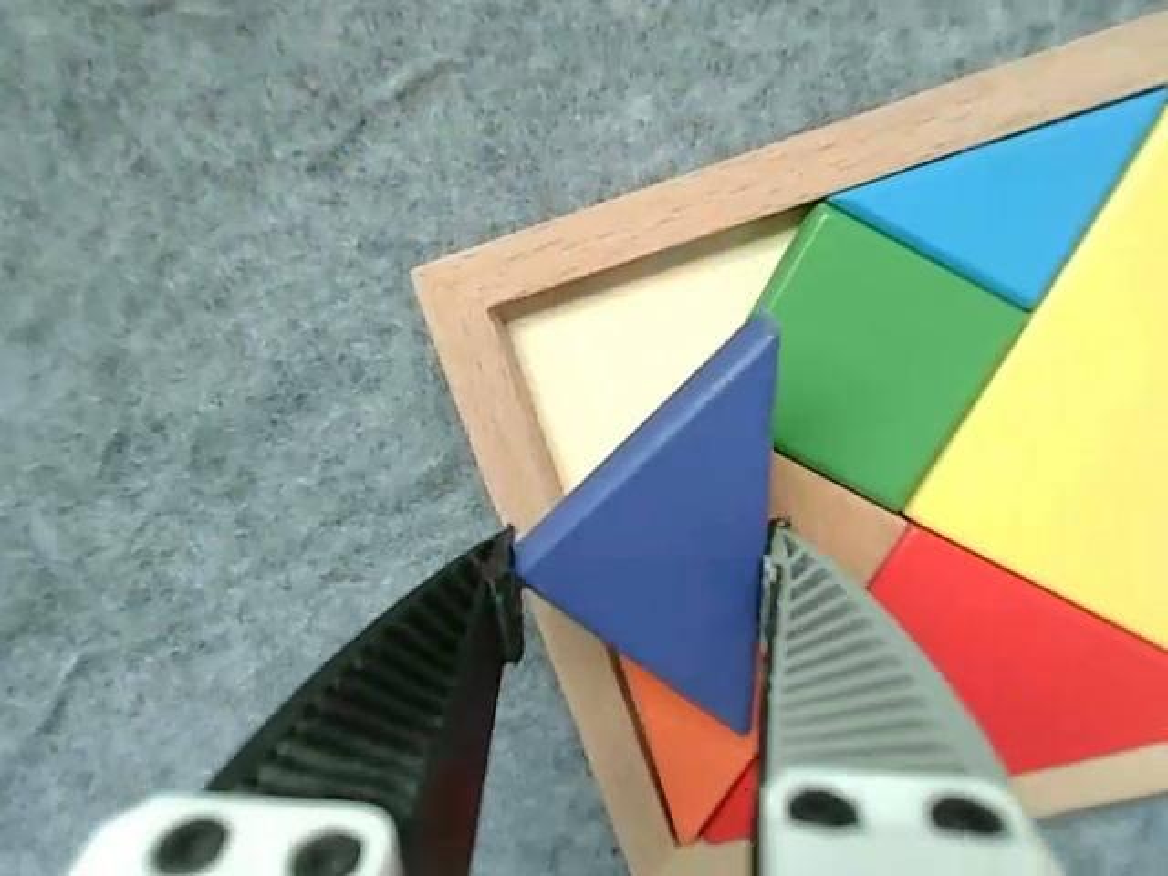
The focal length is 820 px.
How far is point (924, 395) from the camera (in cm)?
12.4
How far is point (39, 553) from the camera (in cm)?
15.3
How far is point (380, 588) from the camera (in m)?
0.15
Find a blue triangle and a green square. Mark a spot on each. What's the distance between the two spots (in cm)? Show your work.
Blue triangle: at (999, 210), depth ≈ 11.8 cm
Green square: at (895, 342), depth ≈ 12.2 cm
Offset in the image plane ≈ 2.2 cm
Depth offset = 12.2 − 11.8 = 0.4 cm
Distance = √(offset in the image plane² + depth offset²) = √(2.2² + 0.4²) = 2.2 cm
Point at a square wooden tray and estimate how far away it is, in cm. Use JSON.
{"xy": [566, 323], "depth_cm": 13.5}
